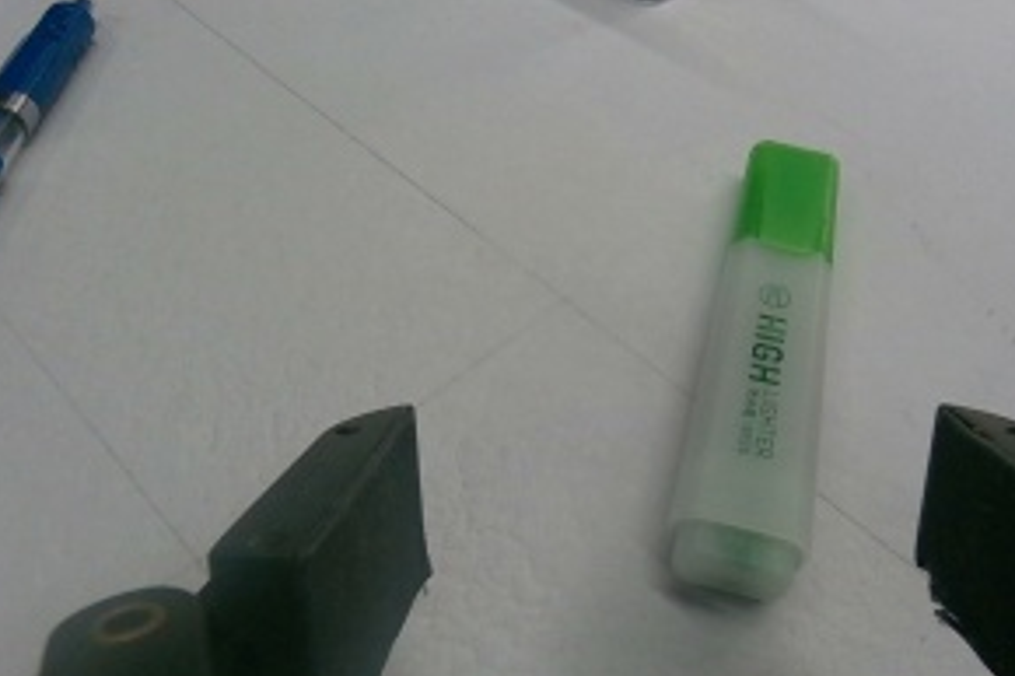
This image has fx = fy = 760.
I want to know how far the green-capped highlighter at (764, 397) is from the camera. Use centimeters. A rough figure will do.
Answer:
Maybe 15 centimeters.
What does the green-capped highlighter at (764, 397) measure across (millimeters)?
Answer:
Best guess: 25 millimeters.
